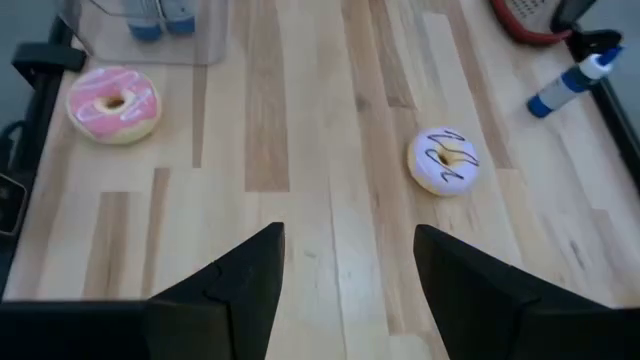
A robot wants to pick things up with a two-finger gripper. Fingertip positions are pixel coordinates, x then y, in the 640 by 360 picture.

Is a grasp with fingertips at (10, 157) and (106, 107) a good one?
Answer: No

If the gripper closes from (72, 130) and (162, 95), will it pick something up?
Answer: Yes

